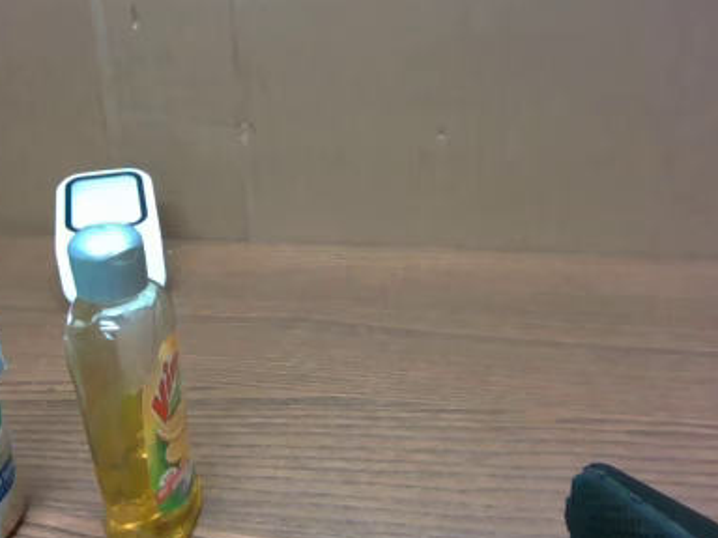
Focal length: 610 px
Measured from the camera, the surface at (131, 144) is 0.615 m away.
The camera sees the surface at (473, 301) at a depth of 0.534 m.
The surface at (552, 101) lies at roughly 0.565 m from the camera.
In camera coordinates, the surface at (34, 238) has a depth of 0.650 m.
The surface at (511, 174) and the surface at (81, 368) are 0.458 m apart.
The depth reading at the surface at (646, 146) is 0.575 m.
